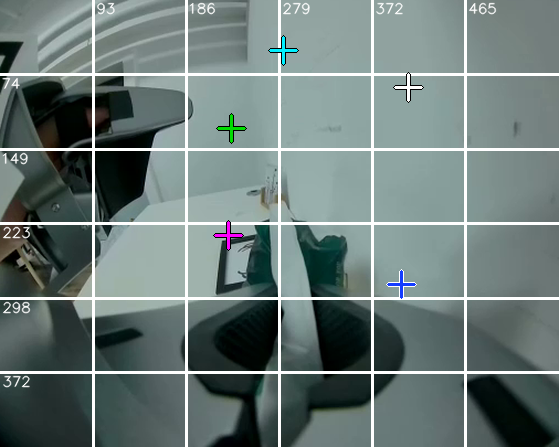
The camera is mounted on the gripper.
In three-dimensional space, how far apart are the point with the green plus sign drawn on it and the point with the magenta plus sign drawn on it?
0.996 meters
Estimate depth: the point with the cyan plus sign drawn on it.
0.261 meters
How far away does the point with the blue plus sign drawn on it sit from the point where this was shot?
0.136 meters
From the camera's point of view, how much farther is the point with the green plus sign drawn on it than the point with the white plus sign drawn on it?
1.010 meters
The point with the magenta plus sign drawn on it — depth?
0.434 meters
